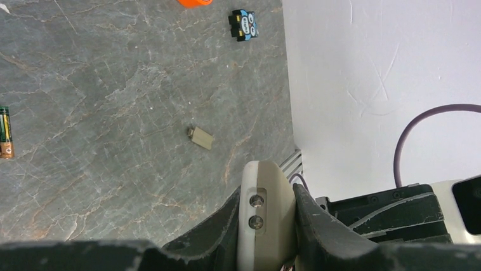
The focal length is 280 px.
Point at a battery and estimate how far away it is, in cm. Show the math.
Position in the image: (6, 140)
Edges: (7, 107), (7, 158)
Apparent span = 158 − 107 = 51 px
Actual span ≈ 4.2 cm
Distance from the camera = focal length × actual span / apparent span = 280 × 4.2 / 51 = 23.1 cm
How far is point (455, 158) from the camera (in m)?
0.68
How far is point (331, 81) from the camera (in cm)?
74.1
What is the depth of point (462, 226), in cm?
21.3
